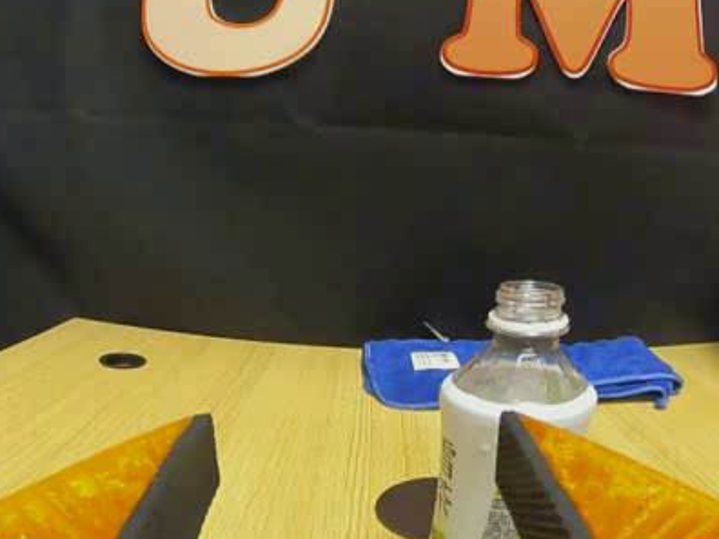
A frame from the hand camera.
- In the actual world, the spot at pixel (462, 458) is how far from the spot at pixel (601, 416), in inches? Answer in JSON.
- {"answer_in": 14.8}
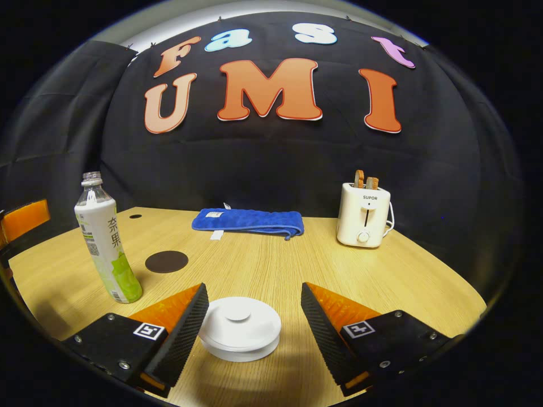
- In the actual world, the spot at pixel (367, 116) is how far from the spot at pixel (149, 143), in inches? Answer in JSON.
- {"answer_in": 35.2}
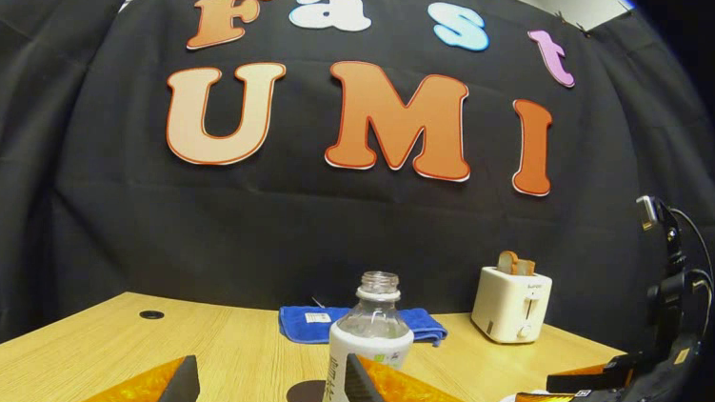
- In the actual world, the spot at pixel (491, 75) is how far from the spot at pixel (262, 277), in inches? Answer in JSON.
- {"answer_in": 35.7}
